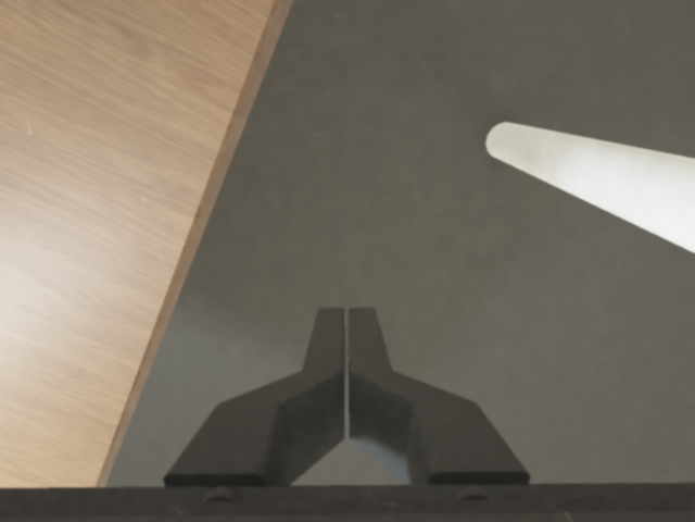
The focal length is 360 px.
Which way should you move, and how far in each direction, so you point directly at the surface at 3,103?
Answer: 197 mm left / 58 mm up
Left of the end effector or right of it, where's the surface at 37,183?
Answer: left
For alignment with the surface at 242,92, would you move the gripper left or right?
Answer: left
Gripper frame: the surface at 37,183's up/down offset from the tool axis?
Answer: 13 mm up
